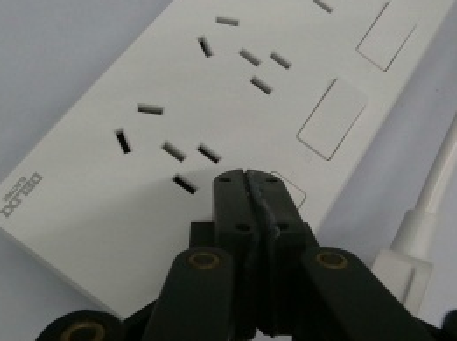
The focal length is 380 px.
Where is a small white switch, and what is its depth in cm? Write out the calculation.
Location: (393, 28)
Endpoints: (373, 23), (403, 42)
Size in pixels = sqrt((403 - 373)^2 + (42 - 23)^2) = 36 px
True size ≈ 1.3 cm
Depth = focal length * true size / size in pixels = 380 * 1.3 / 36 = 13.7 cm
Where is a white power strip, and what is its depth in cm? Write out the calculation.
Location: (256, 83)
Endpoints: (145, 32), (330, 205)
Size in pixels = sqrt((330 - 145)^2 + (205 - 32)^2) = 253 px
True size ≈ 8.5 cm
Depth = focal length * true size / size in pixels = 380 * 8.5 / 253 = 12.8 cm
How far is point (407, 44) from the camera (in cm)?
14.4
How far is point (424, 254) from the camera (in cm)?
12.2
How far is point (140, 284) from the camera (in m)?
0.109
